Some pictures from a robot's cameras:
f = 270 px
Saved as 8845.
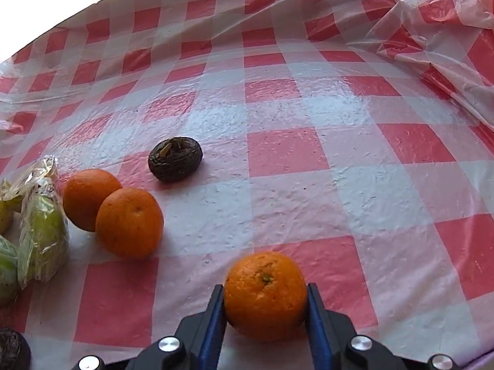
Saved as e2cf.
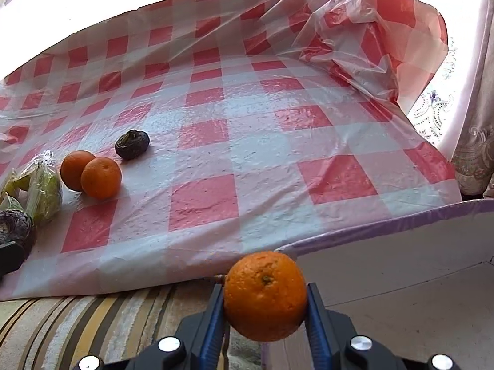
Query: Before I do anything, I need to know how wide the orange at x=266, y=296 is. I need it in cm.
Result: 3.3 centimeters.
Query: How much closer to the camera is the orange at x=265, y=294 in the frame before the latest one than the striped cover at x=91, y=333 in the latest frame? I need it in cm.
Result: 4.3 centimeters.
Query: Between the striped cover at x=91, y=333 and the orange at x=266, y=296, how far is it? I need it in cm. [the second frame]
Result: 13.1 centimeters.
